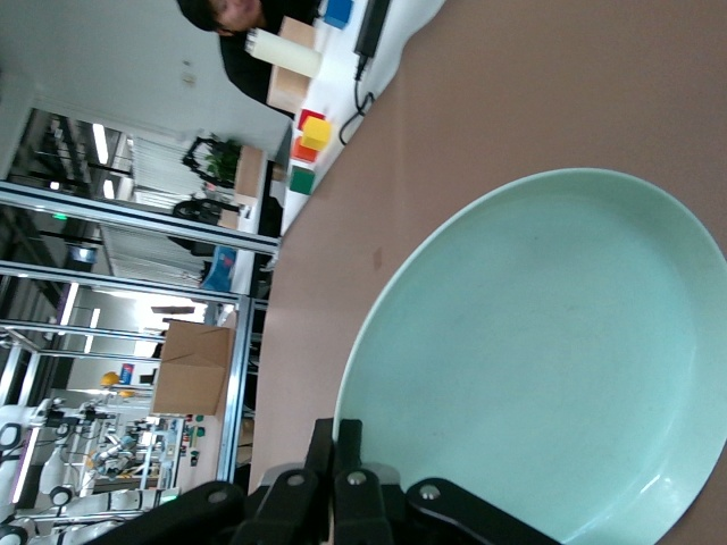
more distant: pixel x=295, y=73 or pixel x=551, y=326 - Pixel x=295, y=73.
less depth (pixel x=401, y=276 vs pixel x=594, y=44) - Pixel x=401, y=276.
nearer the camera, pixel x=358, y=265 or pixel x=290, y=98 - Pixel x=358, y=265.
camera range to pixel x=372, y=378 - 6.1 in.
